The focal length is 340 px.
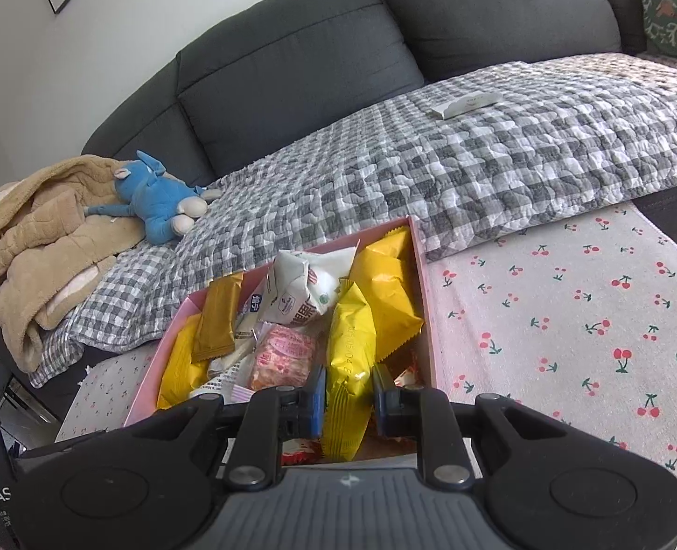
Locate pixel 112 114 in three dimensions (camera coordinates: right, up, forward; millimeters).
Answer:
(-776, 563, 914)

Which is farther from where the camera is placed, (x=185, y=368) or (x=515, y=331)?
(x=185, y=368)

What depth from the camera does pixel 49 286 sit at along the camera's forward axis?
0.56 m

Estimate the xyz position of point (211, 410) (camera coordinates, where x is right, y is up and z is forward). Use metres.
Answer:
(-0.033, -0.035, 0.082)

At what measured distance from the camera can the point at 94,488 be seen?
4.2cm

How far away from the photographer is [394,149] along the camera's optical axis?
350 mm

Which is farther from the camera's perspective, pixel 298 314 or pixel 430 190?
pixel 430 190

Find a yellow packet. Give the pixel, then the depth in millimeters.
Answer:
(351, 363), 131 millimeters

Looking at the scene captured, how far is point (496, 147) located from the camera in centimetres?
28.3

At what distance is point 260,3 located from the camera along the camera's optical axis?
0.72 metres

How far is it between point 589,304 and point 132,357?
53.1 centimetres

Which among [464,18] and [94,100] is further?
[94,100]

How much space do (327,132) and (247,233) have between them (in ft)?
1.24

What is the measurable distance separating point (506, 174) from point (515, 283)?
0.10 meters

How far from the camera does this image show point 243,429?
0.238 feet

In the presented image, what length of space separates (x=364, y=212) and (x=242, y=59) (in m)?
0.68

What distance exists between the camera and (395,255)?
0.25 m

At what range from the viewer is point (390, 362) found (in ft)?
0.60
